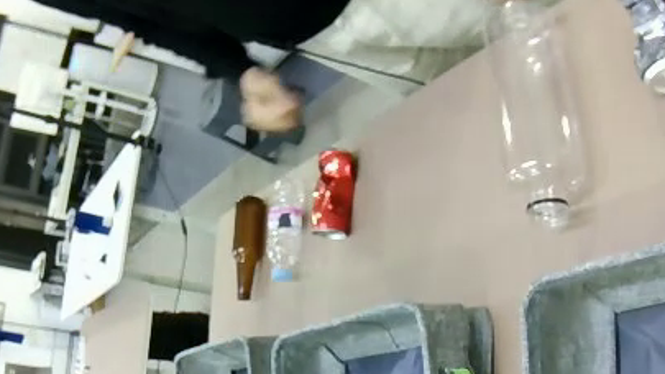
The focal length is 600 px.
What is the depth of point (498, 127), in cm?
63.3
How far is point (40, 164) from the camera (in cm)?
602.3
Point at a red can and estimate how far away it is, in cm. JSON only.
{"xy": [335, 192], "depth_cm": 85.6}
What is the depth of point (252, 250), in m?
1.086
